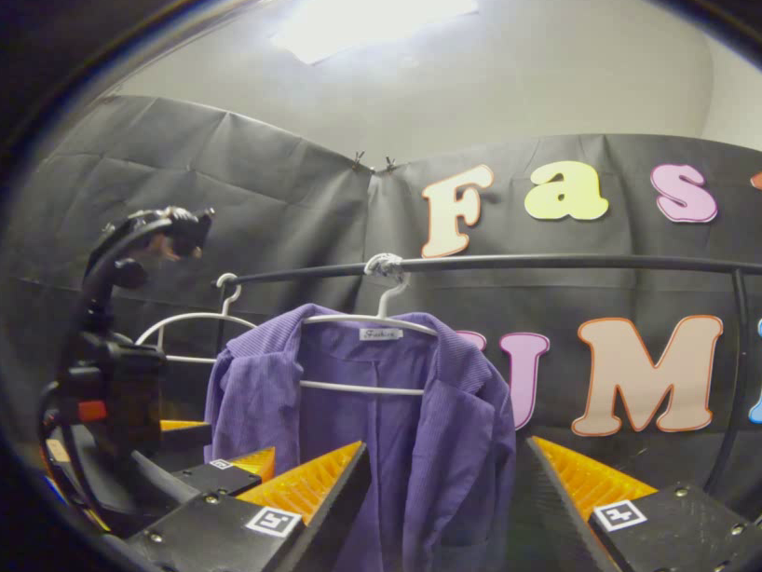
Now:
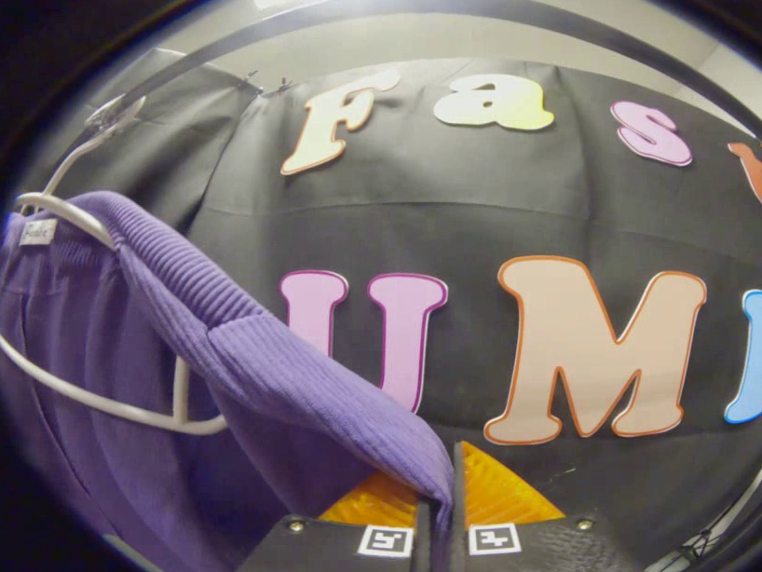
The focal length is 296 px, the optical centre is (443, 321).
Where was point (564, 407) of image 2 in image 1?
[622, 411]
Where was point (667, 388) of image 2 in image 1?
[696, 397]
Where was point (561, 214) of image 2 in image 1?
[616, 287]
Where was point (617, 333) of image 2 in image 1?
[654, 361]
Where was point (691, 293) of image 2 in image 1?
[710, 329]
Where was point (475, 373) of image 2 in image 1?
[567, 391]
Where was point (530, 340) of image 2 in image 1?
[599, 369]
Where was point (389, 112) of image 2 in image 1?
[493, 207]
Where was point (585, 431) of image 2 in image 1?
[637, 427]
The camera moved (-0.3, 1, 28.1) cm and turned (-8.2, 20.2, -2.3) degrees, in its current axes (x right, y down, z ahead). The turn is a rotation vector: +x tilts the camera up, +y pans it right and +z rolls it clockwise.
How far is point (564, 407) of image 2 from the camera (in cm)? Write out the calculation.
In image 1: (622, 411)
Lens distortion: too large to triangulate
Depth by eye ~ 37.2 cm
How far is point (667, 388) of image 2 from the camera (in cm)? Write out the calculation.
In image 1: (696, 397)
Lens distortion: too large to triangulate
Depth by eye ~ 35.8 cm
